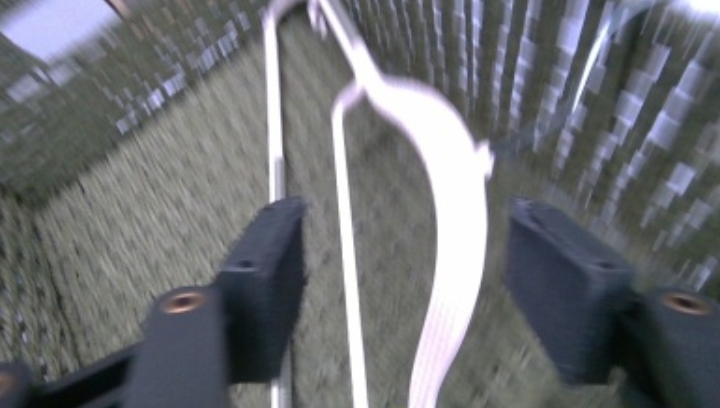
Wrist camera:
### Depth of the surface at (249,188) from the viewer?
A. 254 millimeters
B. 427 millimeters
A

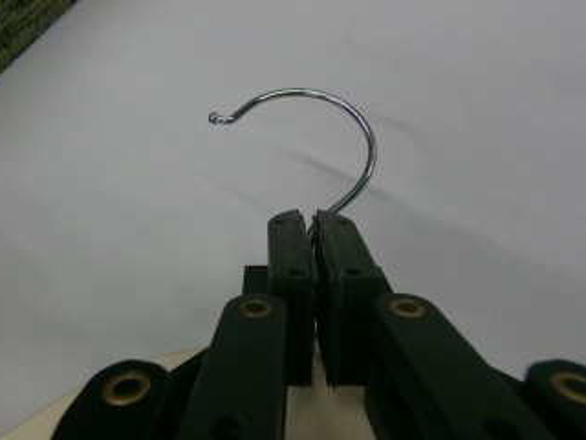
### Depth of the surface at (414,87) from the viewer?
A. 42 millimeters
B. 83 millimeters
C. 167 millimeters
C

